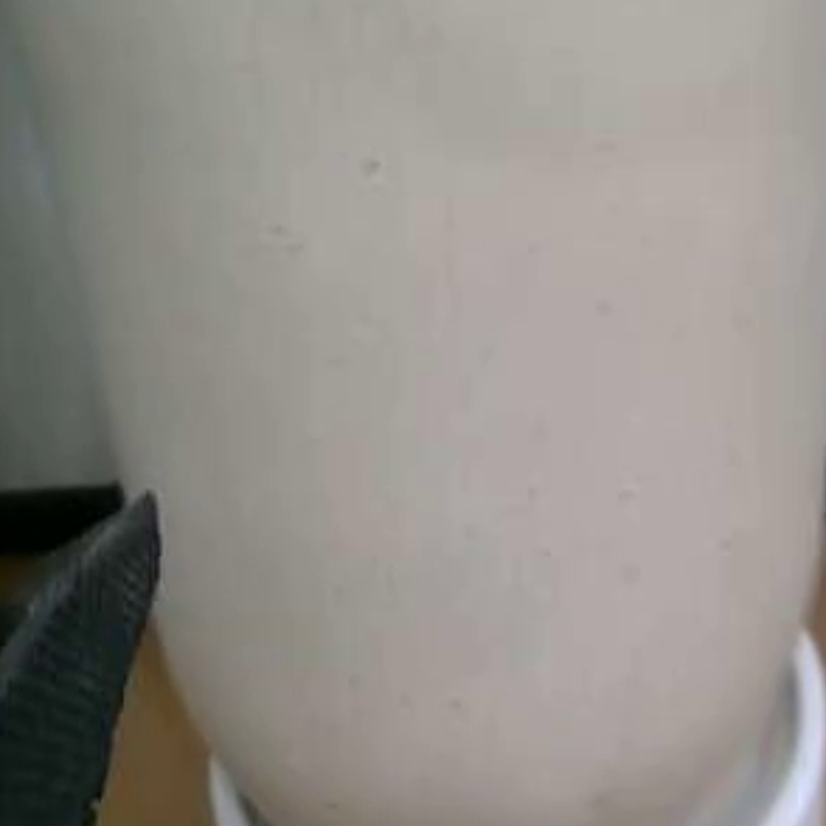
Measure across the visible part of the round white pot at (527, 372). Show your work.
Real size ≈ 31.5 cm
Endpoints: (105, 372), (824, 372)
Apparent size = 824 − 105 = 719 px
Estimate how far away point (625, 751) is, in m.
0.395
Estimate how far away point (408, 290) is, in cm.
31.9
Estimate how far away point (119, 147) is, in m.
0.341
